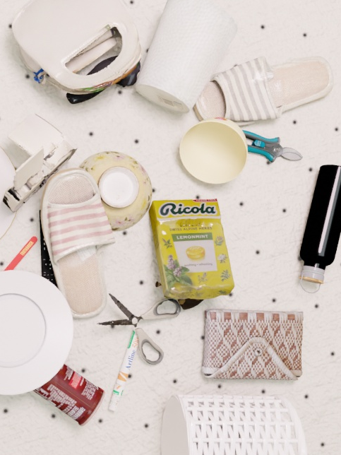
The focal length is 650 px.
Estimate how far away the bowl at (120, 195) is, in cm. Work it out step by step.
Opposite edges: (99, 152), (136, 223)
Physical size ≈ 13.9 cm
Size in pixels = √((136 − 99)² + (223 − 152)²) = 80 px
Distance = focal length × physical size / size in pixels = 650 × 13.9 / 80 = 112.9 cm
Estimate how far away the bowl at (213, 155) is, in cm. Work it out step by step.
Opposite edges: (178, 151), (247, 151)
Physical size ≈ 12.2 cm
Size in pixels = 247 − 178 = 69 px
Distance = focal length × physical size / size in pixels = 650 × 12.2 / 69 = 114.9 cm
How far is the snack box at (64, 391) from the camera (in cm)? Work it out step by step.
Opposite edges: (51, 379), (95, 411)
Physical size ≈ 9.2 cm
Size in pixels = √((95 − 51)² + (411 − 379)²) = 54 px
Distance = focal length × physical size / size in pixels = 650 × 9.2 / 54 = 110.7 cm
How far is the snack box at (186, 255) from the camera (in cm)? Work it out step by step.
Opposite edges: (183, 199), (200, 300)
Physical size ≈ 17.5 cm
Size in pixels = √((200 − 183)² + (300 − 199)²) = 102 px
Distance = focal length × physical size / size in pixels = 650 × 17.5 / 102 = 111.5 cm
